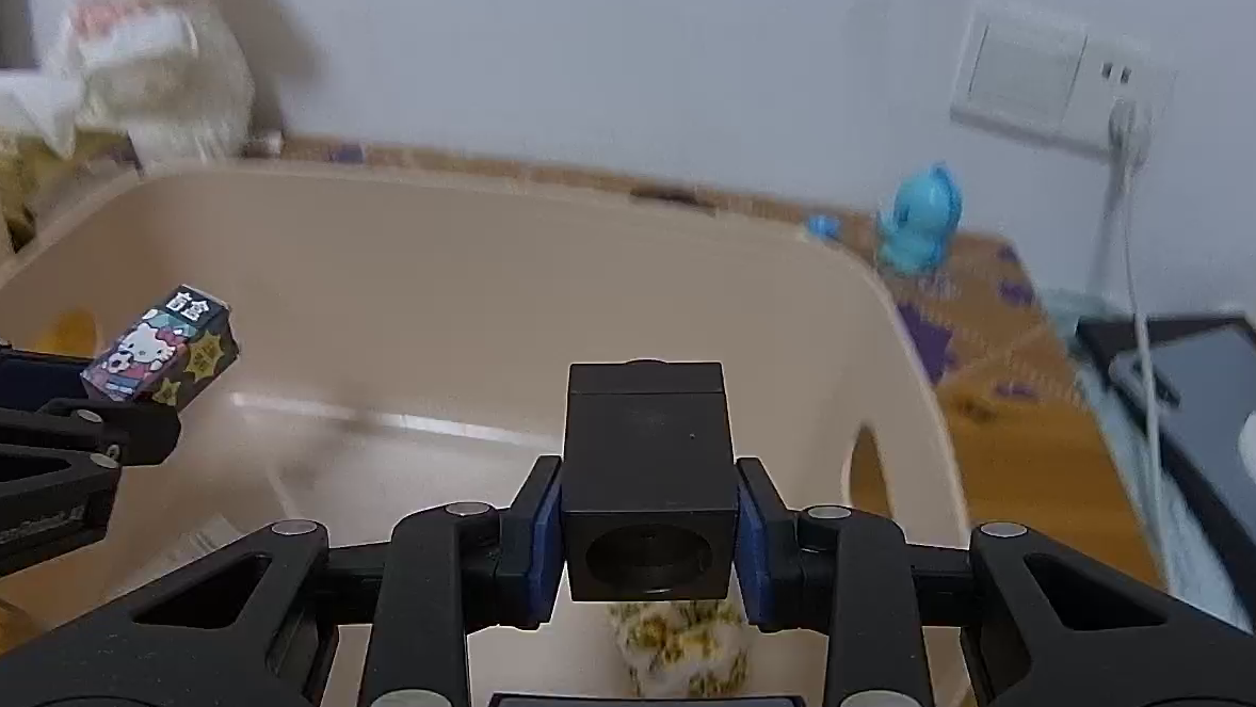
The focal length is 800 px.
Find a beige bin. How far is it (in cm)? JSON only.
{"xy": [409, 318], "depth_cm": 33.0}
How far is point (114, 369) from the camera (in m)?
0.20
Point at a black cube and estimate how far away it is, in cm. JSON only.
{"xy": [646, 462], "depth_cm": 12.9}
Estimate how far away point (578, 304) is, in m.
0.32
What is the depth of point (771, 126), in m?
0.56
